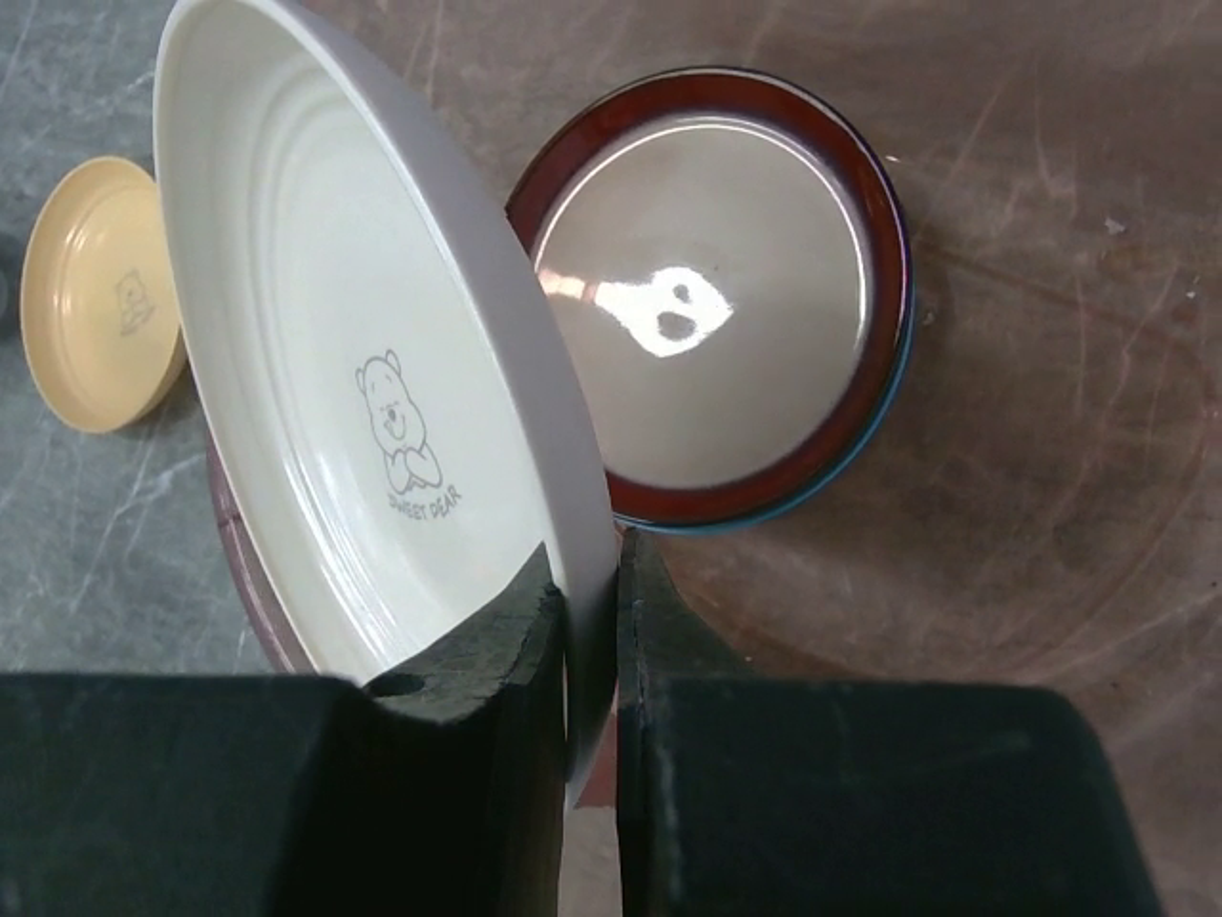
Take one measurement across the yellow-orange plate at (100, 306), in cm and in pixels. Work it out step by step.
Physical span: about 19.3 cm
Edge pixels: (73, 170), (119, 426)
Apparent span = sqrt((119 - 73)^2 + (426 - 170)^2) = 260 px
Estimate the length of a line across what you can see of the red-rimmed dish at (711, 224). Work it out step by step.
Physical span: about 19.4 cm
Edge pixels: (656, 77), (806, 497)
Apparent span = sqrt((806 - 656)^2 + (497 - 77)^2) = 446 px
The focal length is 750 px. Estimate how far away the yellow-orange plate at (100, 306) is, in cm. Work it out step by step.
Depth = focal length * physical span / apparent span = 750 * 19.3 / 260 = 55.7 cm
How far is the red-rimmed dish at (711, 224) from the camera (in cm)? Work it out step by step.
Depth = focal length * physical span / apparent span = 750 * 19.4 / 446 = 32.6 cm
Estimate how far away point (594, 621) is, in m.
0.118
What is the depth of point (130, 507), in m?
0.569
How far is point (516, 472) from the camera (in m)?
0.159
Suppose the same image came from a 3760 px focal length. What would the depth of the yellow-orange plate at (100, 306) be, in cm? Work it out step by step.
Depth = focal length * physical span / apparent span = 3760 * 19.3 / 260 = 279.1 cm
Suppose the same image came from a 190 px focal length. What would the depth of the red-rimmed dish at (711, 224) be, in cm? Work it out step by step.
Depth = focal length * physical span / apparent span = 190 * 19.4 / 446 = 8.3 cm
